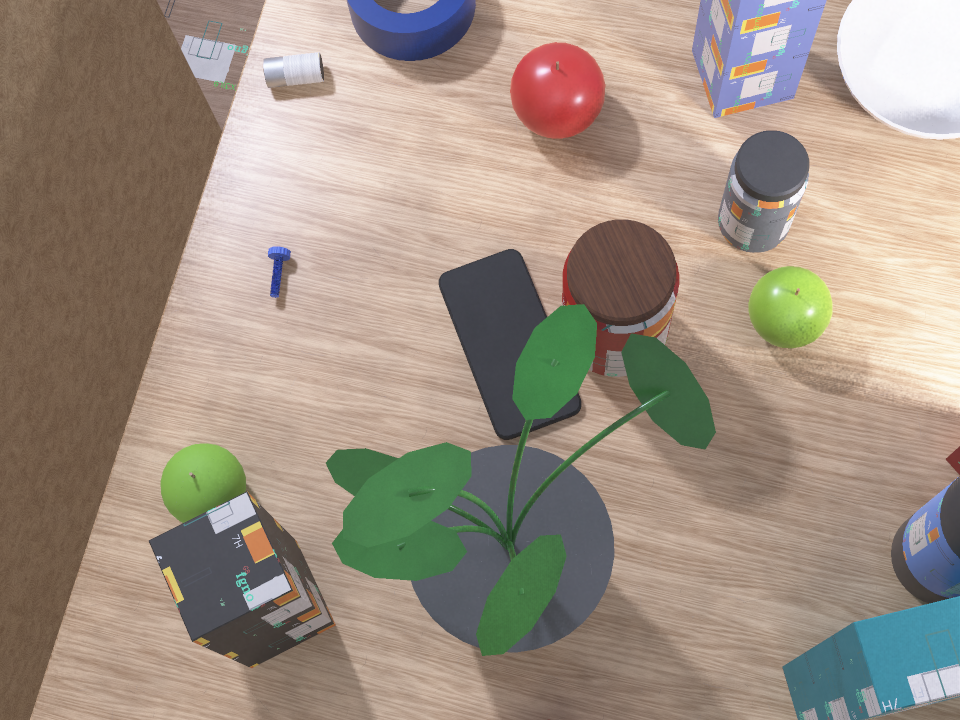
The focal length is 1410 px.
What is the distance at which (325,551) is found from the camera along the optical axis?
1.132 meters

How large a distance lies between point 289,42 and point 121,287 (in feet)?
1.760

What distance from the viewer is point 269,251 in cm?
119.6

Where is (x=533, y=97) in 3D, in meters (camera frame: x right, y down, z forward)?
(0.045, -0.219, 1.172)

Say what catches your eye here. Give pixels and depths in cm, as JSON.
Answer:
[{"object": "jar", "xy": [622, 286], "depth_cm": 104.1}, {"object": "phone", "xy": [497, 332], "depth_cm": 117.2}]

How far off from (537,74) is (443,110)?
11.1cm

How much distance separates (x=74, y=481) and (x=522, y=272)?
753 millimetres

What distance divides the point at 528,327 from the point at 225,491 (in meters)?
0.282

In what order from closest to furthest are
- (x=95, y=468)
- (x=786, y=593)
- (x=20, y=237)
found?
(x=786, y=593) → (x=20, y=237) → (x=95, y=468)

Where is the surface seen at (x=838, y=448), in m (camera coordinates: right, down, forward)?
(0.289, 0.071, 1.135)

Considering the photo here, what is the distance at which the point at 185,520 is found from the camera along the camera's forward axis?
1.104 m

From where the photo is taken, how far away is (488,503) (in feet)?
3.287

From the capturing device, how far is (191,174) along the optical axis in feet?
6.074

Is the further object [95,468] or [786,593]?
[95,468]

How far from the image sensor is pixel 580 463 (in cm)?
114.3

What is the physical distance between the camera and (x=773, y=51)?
1.138m

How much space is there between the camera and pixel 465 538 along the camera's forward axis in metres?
0.995

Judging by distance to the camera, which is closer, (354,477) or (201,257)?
(354,477)
